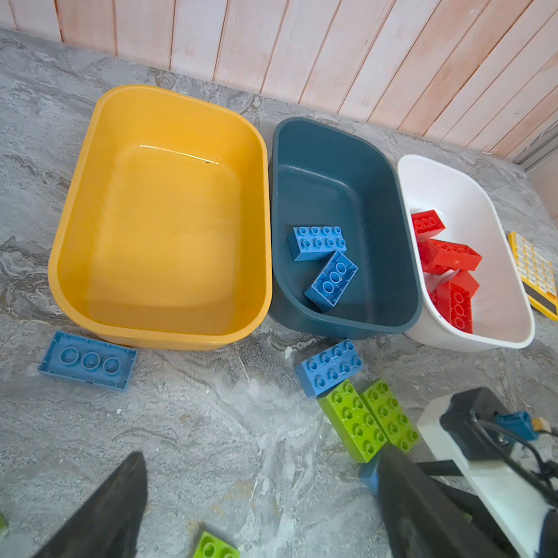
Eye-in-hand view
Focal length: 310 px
Prompt: To start with the leftmost of the two items in the image, which should the arm pick up, the blue brick at x=81, y=359 or the studded lime brick at x=354, y=423?
Response: The blue brick.

Prompt: Sliding the studded lime brick at x=354, y=423 away from the blue brick at x=81, y=359? Push it right or left, as the camera sees it?
Response: Right.

Prompt: Cropping away the half of the image with the part of the yellow tub at x=162, y=258, which half would be kept, right or left?
Response: Right.

